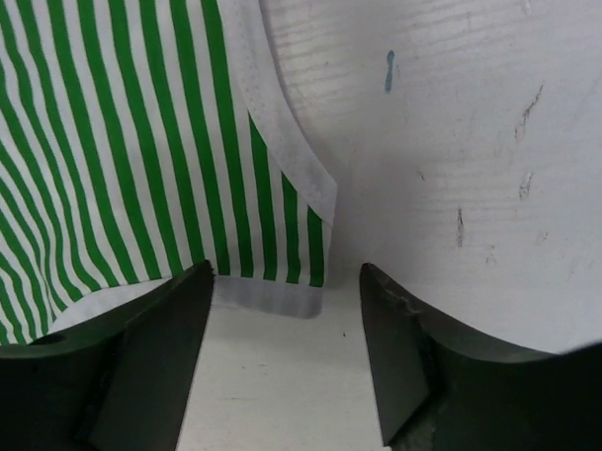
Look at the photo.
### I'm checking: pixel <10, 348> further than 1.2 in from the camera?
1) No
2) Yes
2)

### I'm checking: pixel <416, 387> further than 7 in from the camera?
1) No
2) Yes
1)

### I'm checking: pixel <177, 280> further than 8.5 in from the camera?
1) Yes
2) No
2)

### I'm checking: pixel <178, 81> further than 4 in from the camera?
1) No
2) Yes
2)

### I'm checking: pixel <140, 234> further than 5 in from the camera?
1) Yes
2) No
1)

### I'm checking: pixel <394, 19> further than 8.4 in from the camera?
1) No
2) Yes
1)

